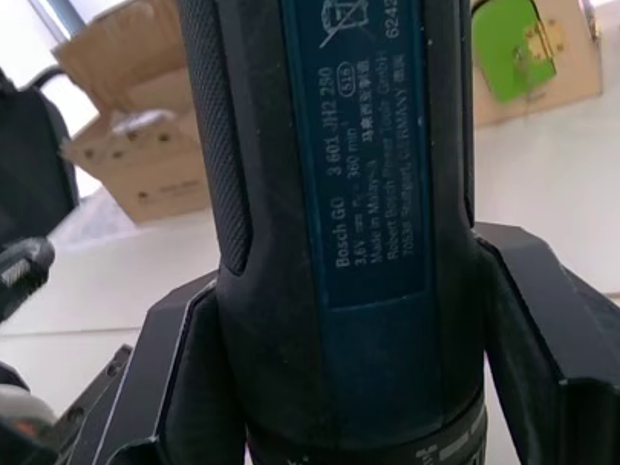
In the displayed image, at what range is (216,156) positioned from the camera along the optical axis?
0.068 meters

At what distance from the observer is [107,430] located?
6.3cm

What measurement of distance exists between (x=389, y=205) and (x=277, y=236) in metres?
0.013

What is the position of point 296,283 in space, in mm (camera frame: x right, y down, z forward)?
(-2, 6, 70)

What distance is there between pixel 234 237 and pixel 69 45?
2.283ft

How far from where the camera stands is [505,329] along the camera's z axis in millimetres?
73

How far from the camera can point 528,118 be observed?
46.1 centimetres

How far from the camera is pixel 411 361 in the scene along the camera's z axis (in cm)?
7.4

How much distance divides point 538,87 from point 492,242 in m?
0.411

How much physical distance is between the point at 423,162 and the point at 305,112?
0.57 inches

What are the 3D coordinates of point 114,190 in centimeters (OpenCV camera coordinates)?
(-21.2, -4.5, 64.4)

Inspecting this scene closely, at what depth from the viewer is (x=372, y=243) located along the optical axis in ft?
0.223

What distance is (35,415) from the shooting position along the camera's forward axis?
0.660ft

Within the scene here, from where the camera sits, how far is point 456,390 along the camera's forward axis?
78mm

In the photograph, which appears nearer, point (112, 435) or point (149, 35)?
point (112, 435)

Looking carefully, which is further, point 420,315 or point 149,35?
point 149,35

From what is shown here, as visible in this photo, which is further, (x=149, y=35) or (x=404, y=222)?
(x=149, y=35)

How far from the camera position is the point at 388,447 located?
3.04 inches

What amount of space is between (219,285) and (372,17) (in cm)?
4.0

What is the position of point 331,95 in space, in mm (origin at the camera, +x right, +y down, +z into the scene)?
(2, -14, 62)

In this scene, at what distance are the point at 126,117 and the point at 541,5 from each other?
441 mm
